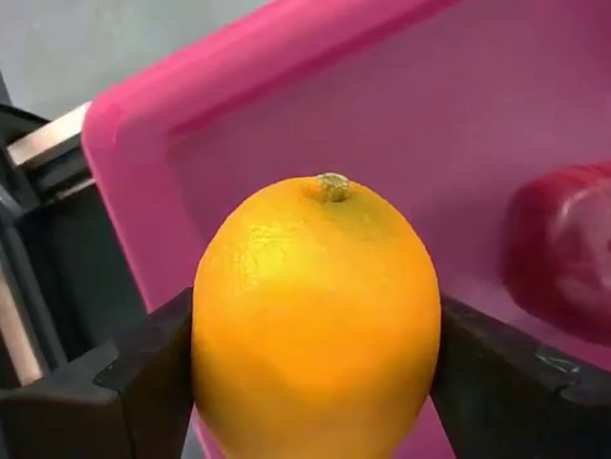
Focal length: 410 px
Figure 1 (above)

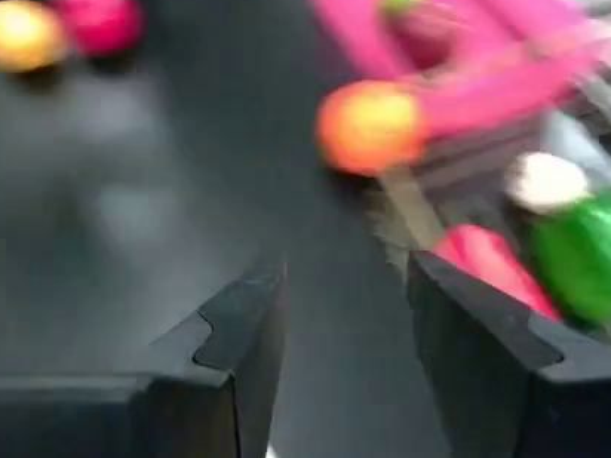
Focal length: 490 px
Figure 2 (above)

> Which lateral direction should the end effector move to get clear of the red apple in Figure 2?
Right
